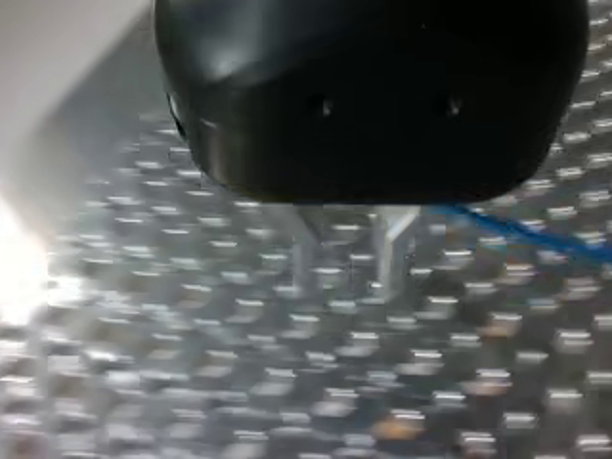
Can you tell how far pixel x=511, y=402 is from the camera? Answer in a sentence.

The camera is 16.7 cm from pixel x=511, y=402.

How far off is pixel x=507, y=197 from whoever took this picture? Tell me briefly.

21.3 cm.

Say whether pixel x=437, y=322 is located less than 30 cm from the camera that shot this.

Yes

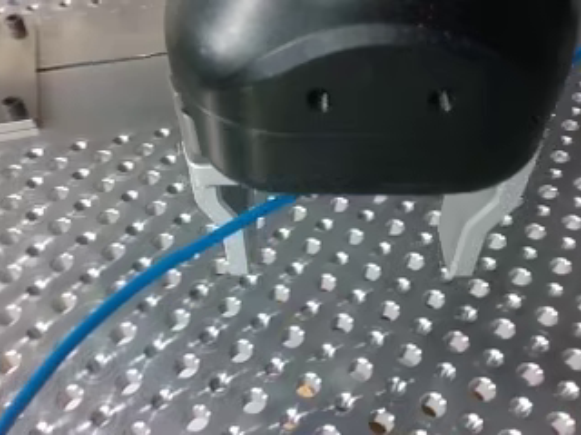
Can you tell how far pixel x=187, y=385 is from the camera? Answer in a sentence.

The camera is 19.6 cm from pixel x=187, y=385.

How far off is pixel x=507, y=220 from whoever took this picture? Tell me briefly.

25.1 cm.

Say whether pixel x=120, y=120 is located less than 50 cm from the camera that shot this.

Yes

